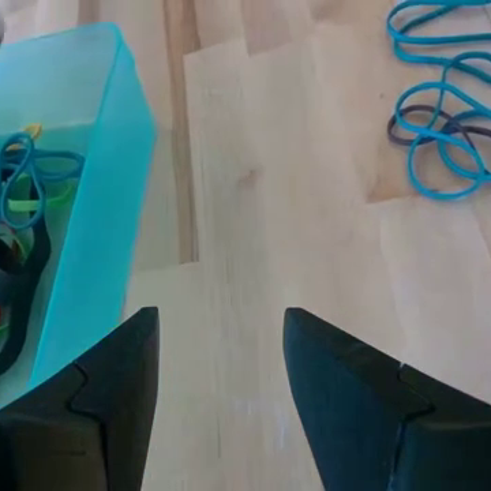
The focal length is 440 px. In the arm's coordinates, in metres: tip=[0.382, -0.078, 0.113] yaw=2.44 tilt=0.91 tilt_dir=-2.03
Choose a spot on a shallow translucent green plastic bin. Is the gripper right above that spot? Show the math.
Shallow translucent green plastic bin: pixel (59, 81)
Spot straight below the gripper: (275, 405)
Gap right in the picture ≈ -0.109 m
Gap up in the picture ≈ 0.192 m
Picture right, in the arm's axes = (cos(yaw), sin(yaw)) = (cos(2.44), sin(2.44)) = (-0.764, 0.645)
Picture up, in the arm's axes = (-sin(yaw), cos(yaw)) = (-0.645, -0.764)
Move = gap right * picture right + gap up * picture up = -0.109 * (-0.764, 0.645) + 0.192 * (-0.645, -0.764) = (-0.041, -0.217) m
Goal = tip + move = (0.382, -0.078) + (-0.041, -0.217) = (0.341, -0.295) m
Distance to move = sqrt((-0.041)^2 + (-0.217)^2) = 0.221 m
Lined up (within 0.02 m)? 0.221 >= 0.02, so no
